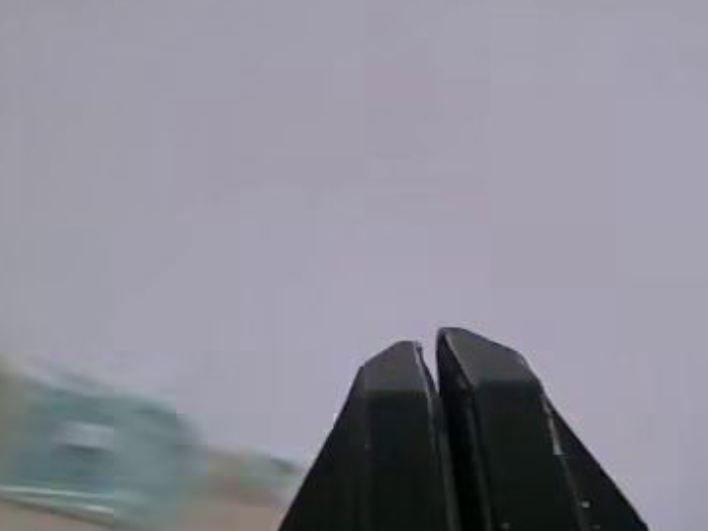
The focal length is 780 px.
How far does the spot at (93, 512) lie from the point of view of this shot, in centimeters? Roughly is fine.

Approximately 45 cm

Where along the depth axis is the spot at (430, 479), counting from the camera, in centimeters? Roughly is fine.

Approximately 7 cm

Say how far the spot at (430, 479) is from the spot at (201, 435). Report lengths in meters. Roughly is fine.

Approximately 0.53 m

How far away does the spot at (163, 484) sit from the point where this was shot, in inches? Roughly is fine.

Approximately 20 in

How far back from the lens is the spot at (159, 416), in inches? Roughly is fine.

Approximately 23 in

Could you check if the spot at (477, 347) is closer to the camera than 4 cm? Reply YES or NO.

NO

